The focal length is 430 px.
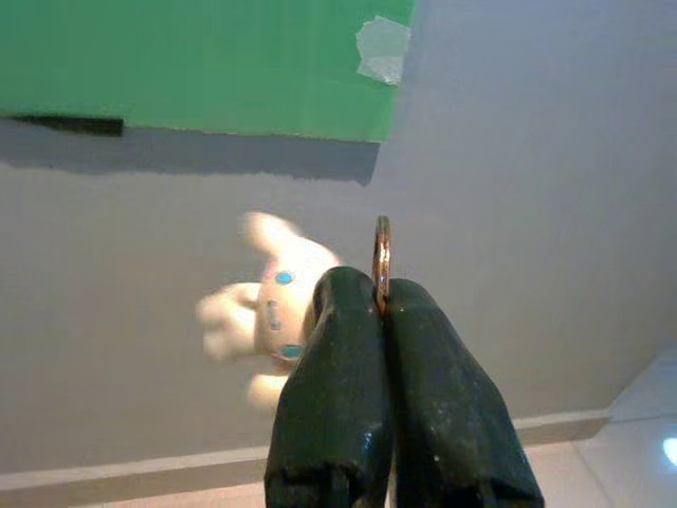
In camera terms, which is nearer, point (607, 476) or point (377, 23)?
point (377, 23)

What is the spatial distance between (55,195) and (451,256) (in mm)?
409

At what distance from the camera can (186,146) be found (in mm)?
363

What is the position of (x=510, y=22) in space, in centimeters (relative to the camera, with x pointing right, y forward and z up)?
(13.6, 34.7, 18.9)

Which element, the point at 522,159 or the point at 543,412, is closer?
the point at 522,159

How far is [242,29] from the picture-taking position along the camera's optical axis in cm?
30.4

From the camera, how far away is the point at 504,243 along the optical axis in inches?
20.46

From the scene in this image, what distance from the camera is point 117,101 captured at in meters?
0.321

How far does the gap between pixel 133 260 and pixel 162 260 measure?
27mm

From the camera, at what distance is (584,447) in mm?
927

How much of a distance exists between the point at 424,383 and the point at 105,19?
332 millimetres

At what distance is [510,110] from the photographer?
0.402 meters

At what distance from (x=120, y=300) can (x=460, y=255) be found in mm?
389

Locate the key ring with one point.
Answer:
(381,260)

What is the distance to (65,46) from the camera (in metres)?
0.292

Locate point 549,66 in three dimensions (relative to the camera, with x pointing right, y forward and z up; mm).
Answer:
(183, 380, 168)

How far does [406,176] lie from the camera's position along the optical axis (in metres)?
0.427

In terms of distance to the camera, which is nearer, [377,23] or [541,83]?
[377,23]
